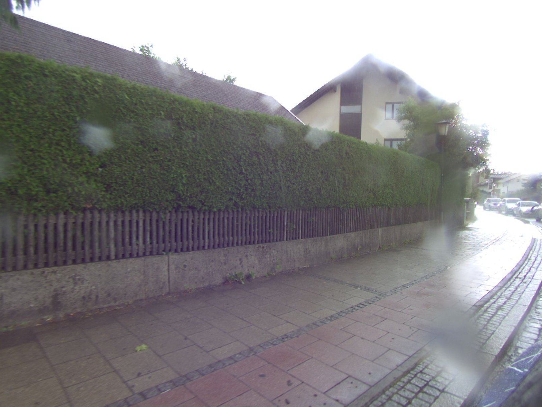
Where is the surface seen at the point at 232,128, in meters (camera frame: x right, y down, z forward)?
(-0.58, -1.10, 5.05)

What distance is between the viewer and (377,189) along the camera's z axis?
863 centimetres

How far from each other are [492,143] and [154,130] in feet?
50.6

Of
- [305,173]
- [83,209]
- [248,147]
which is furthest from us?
[305,173]

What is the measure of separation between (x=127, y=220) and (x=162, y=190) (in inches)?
21.7

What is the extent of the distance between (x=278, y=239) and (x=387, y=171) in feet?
15.0

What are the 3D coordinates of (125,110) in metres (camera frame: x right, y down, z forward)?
(-1.71, -1.05, 3.84)

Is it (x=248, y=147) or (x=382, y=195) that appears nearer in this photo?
(x=248, y=147)

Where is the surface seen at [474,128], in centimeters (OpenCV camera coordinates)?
(917, -325, 1581)

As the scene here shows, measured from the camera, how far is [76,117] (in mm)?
3461

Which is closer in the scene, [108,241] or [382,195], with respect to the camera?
[108,241]

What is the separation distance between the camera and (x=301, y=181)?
6.22 meters

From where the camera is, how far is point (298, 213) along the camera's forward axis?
631cm

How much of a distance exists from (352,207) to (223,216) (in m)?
3.76

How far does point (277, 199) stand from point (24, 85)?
3.80m

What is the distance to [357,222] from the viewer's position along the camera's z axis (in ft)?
26.5

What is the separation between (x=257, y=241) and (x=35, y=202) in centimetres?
322

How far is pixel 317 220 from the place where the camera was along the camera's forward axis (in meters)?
6.78

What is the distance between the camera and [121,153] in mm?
3791

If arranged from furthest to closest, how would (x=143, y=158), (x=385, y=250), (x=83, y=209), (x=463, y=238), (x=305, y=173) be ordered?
(x=463, y=238), (x=385, y=250), (x=305, y=173), (x=143, y=158), (x=83, y=209)

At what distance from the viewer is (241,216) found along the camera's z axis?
5.30 meters

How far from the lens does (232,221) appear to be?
5175 millimetres

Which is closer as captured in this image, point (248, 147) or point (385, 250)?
point (248, 147)
